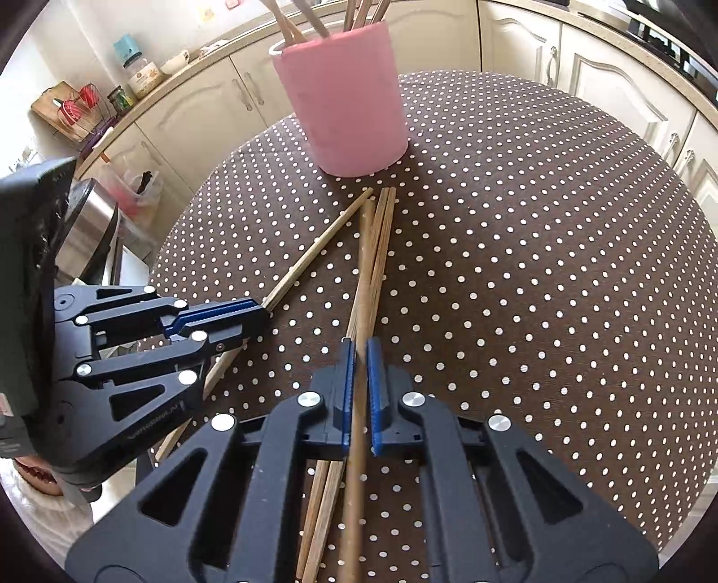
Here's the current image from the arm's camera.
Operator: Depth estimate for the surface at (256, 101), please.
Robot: 0.738 metres
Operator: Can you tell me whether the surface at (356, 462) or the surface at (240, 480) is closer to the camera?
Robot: The surface at (240, 480)
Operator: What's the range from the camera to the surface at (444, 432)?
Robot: 0.061 metres
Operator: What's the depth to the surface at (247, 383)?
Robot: 0.140 metres
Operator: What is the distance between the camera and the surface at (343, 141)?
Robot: 0.172 metres
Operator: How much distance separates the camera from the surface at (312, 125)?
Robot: 0.167 metres
